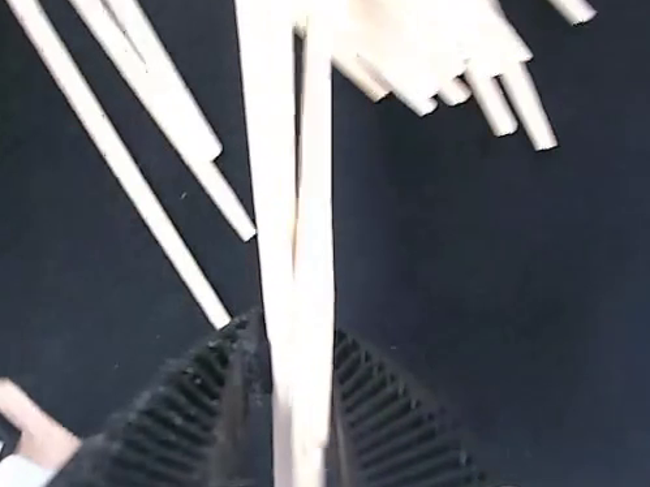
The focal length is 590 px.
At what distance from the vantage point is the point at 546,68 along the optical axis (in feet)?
0.713

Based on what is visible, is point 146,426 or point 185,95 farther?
point 185,95

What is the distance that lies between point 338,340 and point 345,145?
0.101m

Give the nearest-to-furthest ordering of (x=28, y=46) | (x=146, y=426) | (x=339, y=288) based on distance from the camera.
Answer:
(x=146, y=426) → (x=28, y=46) → (x=339, y=288)

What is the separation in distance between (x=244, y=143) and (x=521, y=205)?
0.108 meters

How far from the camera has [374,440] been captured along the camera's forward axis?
0.097 meters

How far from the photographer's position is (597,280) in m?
0.243

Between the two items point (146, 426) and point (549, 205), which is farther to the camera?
point (549, 205)

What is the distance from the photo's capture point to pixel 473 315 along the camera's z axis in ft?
0.775

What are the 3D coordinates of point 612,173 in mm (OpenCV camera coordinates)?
(113, -27, 233)

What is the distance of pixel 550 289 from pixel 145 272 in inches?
6.21

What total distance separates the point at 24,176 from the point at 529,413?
0.706 feet

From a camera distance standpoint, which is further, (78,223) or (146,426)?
(78,223)

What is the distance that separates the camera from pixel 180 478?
8.7cm

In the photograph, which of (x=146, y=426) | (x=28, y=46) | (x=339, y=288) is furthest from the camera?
(x=339, y=288)

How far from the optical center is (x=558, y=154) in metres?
0.227

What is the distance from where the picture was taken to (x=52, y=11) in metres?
0.182

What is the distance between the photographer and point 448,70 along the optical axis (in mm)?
209

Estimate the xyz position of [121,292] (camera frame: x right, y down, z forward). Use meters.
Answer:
(-0.071, 0.017, 0.206)

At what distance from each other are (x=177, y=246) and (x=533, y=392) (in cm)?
15.9

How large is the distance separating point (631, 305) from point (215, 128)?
0.184 meters

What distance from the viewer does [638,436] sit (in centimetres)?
26.5

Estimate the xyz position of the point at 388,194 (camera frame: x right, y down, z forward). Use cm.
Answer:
(2.3, -1.8, 21.7)
